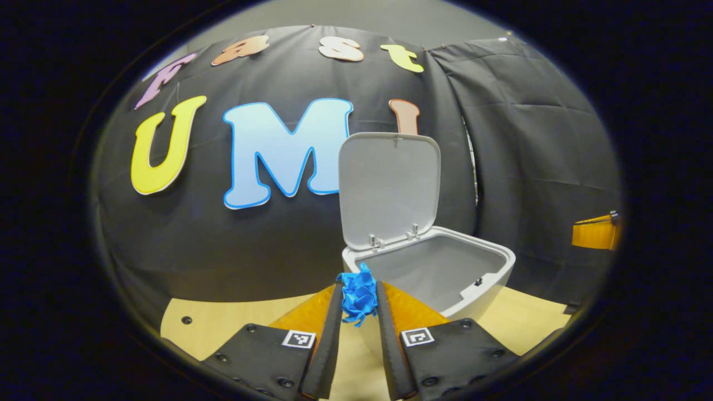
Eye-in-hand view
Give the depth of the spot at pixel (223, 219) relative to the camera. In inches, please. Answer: Maybe 15.4 inches.
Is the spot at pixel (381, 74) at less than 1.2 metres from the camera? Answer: Yes
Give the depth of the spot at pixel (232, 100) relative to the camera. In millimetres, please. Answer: Its depth is about 336 millimetres.
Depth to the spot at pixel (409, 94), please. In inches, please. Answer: Roughly 23.8 inches from the viewpoint.
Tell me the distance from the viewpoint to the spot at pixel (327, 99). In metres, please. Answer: Maybe 0.460 metres.
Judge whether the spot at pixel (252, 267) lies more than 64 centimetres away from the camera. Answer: No
